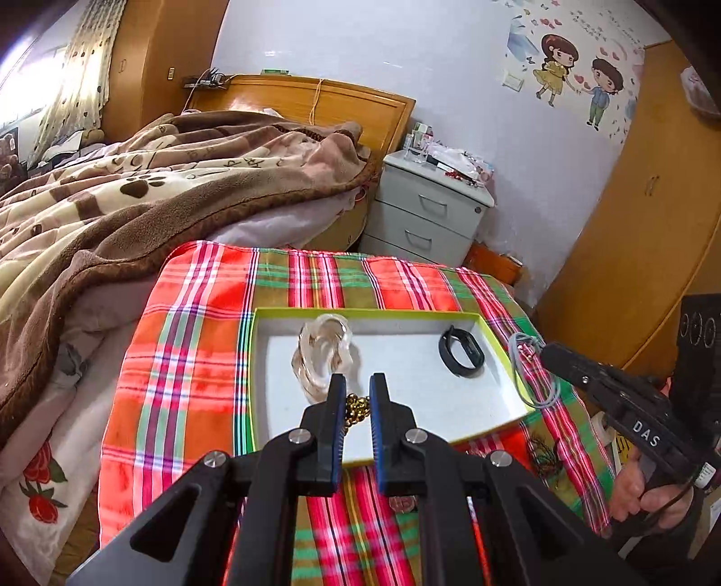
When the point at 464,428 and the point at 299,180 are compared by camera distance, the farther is the point at 299,180.
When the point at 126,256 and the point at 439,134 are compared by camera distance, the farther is the point at 439,134.
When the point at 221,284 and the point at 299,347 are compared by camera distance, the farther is the point at 221,284.
